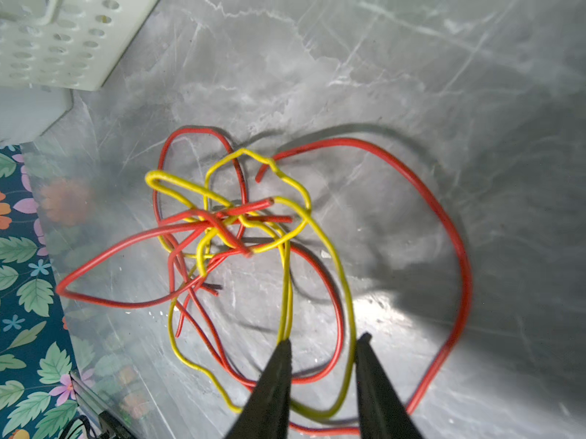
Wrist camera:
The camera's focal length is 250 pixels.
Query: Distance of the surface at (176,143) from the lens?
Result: Close to 19.5 cm.
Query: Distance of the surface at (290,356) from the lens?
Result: Close to 9.5 cm.
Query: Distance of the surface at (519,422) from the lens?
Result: Close to 8.4 cm.
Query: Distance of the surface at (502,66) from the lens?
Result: Close to 7.1 cm.
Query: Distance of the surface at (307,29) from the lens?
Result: Close to 11.1 cm.
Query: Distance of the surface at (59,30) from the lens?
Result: Close to 18.1 cm.
